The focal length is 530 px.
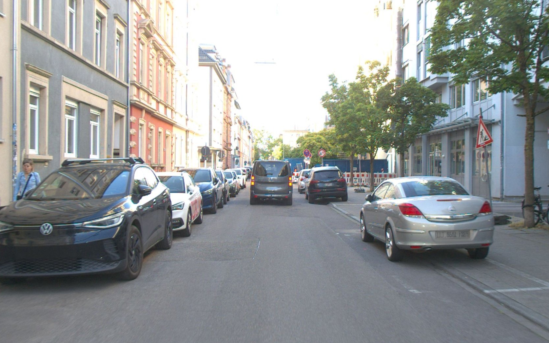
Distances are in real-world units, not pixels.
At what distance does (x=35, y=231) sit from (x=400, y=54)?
124 ft

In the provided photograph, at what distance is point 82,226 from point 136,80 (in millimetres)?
18581

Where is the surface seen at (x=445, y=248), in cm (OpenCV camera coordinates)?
(295, 127, 905)

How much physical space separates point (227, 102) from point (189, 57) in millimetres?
38275

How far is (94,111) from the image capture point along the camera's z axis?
64.4 ft

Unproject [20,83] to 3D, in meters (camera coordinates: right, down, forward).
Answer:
(-6.24, -2.06, 13.10)

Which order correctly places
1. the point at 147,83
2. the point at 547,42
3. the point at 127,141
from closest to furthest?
the point at 547,42, the point at 127,141, the point at 147,83

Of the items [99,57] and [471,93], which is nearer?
[99,57]

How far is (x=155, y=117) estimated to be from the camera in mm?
29682

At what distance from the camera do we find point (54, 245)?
22.0ft

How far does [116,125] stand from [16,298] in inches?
675

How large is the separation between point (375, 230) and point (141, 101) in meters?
16.0

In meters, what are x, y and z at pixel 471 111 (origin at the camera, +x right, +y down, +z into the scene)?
(10.21, -2.94, 27.17)

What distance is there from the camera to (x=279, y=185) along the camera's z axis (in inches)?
872

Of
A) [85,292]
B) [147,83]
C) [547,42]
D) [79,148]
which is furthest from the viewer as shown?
[147,83]

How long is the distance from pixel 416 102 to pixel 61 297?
1938cm

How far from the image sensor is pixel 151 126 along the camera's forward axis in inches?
1077

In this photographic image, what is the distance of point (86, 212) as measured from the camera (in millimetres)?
6885

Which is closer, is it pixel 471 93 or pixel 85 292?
pixel 85 292

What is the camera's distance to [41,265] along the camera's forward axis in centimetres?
691

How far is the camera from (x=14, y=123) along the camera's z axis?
1272 centimetres

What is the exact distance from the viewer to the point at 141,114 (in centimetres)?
2532

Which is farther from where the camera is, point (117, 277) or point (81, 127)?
point (81, 127)
